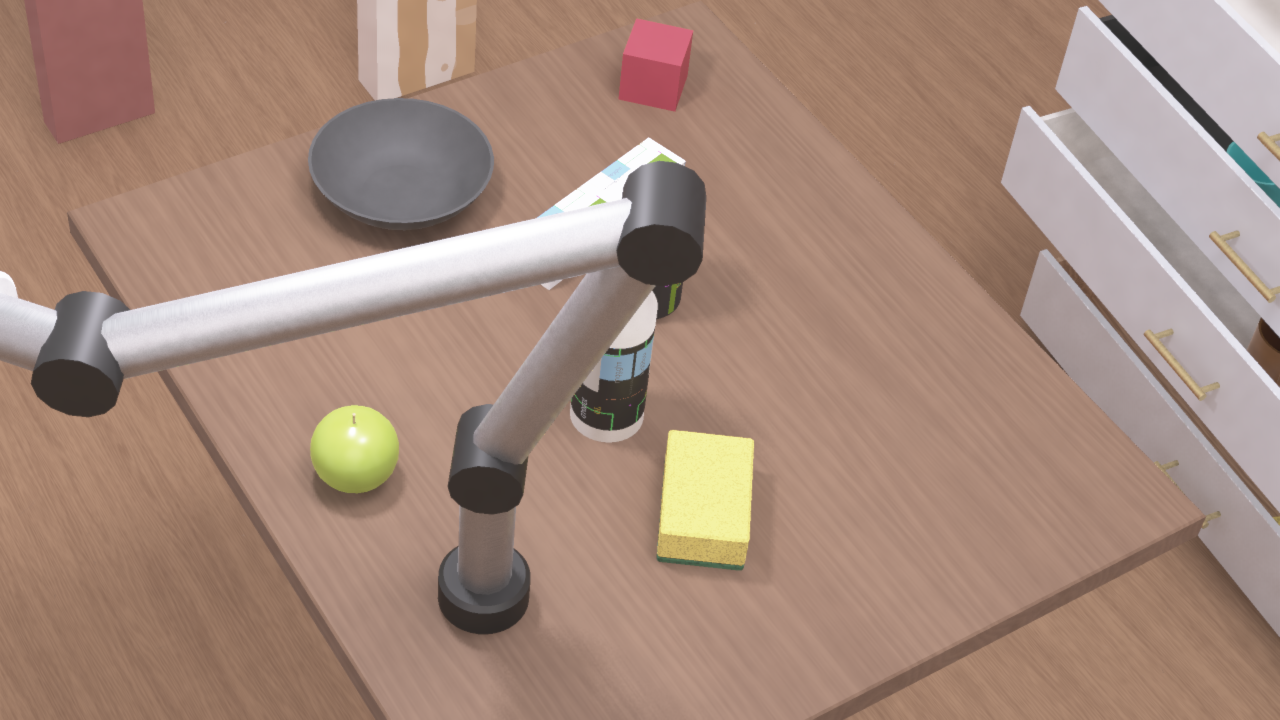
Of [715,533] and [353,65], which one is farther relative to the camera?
[353,65]

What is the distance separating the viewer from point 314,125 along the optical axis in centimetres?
331.1

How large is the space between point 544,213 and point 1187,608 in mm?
1313

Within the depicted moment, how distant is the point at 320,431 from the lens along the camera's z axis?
167.3 cm

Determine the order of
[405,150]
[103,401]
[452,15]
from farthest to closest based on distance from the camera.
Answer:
[452,15] → [405,150] → [103,401]

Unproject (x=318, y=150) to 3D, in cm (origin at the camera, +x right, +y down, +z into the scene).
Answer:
(-29.1, -19.0, 191.8)

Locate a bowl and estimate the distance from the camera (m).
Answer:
(401, 162), 1.965 m

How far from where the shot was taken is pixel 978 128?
343.8 cm

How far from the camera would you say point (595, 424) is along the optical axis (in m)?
1.747

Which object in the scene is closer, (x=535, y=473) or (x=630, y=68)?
(x=535, y=473)

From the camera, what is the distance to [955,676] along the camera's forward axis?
8.875 feet

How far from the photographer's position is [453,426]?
1.759 metres

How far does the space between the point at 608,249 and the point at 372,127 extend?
70.0 centimetres

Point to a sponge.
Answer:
(706, 500)

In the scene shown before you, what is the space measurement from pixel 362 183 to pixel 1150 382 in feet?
4.416

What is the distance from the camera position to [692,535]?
1.654m

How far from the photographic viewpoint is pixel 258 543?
9.043 ft

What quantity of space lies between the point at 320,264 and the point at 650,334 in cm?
35.1

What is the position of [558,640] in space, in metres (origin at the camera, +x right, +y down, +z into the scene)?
(-0.062, 0.215, 1.623)
